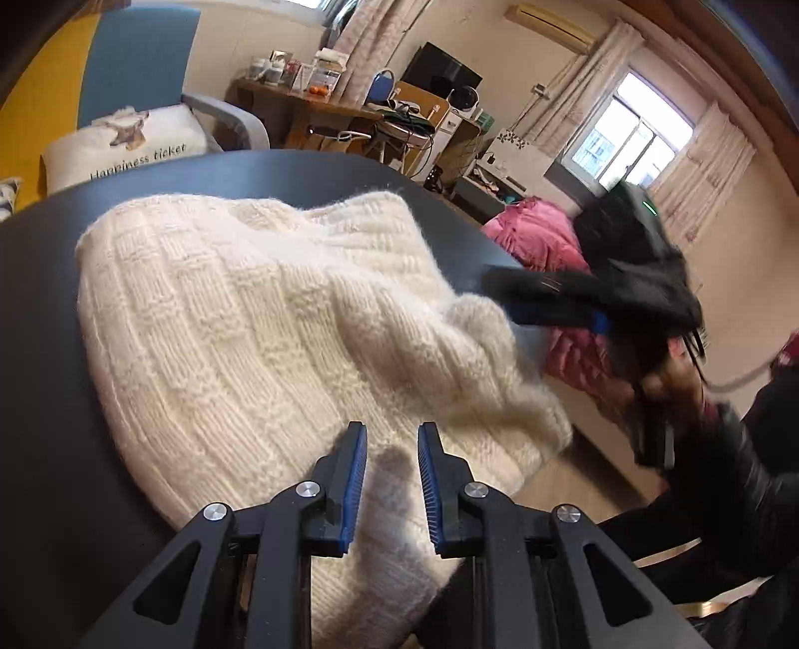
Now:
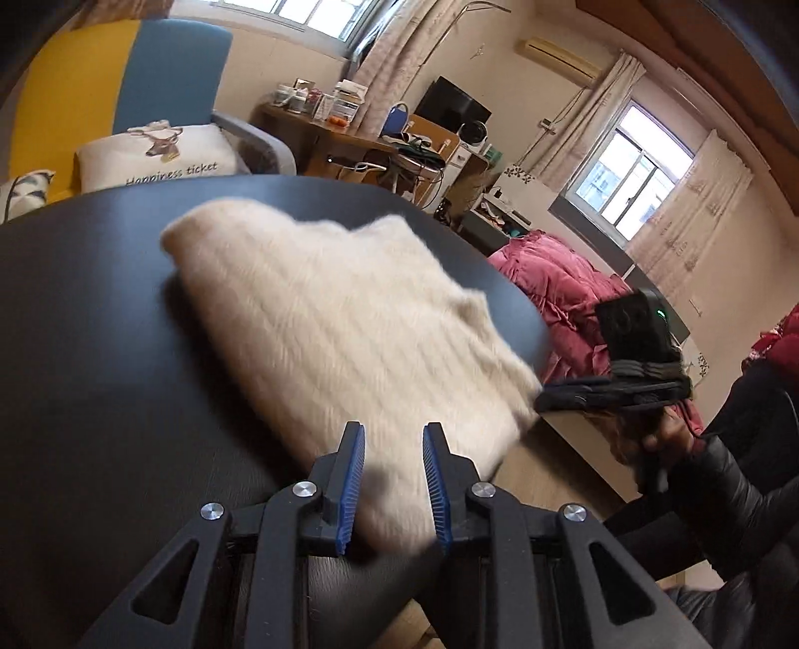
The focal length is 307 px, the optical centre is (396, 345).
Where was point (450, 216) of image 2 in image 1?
[442, 183]
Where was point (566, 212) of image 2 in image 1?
[562, 179]
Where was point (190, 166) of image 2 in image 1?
[156, 150]
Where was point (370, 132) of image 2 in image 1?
[354, 99]
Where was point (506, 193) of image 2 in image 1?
[500, 159]
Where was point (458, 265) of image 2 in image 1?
[450, 240]
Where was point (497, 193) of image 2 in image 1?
[490, 159]
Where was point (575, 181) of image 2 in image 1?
[570, 148]
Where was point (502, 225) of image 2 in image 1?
[496, 191]
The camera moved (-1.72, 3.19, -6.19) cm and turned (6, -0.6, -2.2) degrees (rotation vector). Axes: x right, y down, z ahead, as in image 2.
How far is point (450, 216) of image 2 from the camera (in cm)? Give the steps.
Match in image 1: (442, 183)
Lens distortion: too large to triangulate
Depth ≈ 294.5 cm
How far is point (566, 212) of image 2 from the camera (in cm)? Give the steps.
Match in image 1: (562, 179)
Lens distortion: too large to triangulate
Depth ≈ 251.0 cm
